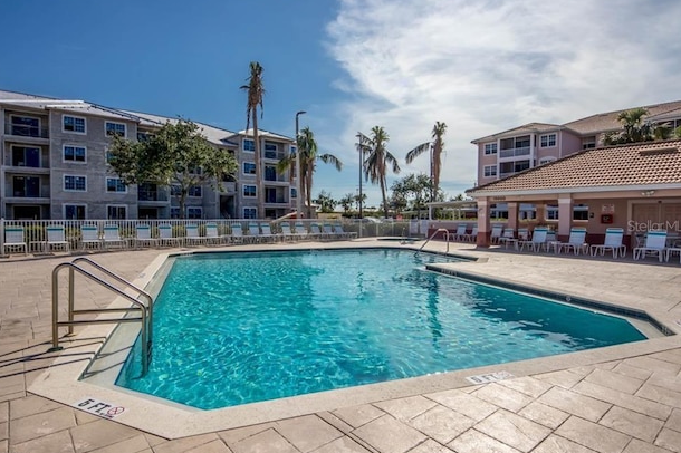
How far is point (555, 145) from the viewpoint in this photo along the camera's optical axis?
118 feet

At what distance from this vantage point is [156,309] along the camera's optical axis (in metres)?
7.20

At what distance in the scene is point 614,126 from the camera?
34.8 meters

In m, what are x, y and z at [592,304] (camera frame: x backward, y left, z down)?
(-7.03, -4.73, 1.46)

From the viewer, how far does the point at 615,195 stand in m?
14.3

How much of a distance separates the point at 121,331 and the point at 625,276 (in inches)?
451

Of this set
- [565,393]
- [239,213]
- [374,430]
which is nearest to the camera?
[374,430]

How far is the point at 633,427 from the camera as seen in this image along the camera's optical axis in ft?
8.86

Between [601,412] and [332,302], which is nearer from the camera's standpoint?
[601,412]

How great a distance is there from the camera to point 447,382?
342 centimetres

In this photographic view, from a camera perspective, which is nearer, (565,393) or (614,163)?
(565,393)

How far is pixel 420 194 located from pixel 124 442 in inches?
2153

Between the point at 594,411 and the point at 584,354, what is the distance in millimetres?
1481

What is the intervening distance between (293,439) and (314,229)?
19.6 metres

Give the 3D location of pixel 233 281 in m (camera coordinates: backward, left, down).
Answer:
(-10.42, 3.01, 1.56)

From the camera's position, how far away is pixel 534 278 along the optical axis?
936 cm

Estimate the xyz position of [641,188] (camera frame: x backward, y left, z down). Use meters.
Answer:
(-13.30, -10.68, -1.37)

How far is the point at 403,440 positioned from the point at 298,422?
0.74 m

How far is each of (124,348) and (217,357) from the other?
1188 mm

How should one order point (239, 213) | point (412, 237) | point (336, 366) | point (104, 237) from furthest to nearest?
point (239, 213) > point (412, 237) > point (104, 237) > point (336, 366)

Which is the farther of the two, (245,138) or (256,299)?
(245,138)

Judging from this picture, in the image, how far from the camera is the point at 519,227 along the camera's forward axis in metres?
21.0

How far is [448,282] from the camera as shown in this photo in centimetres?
1017
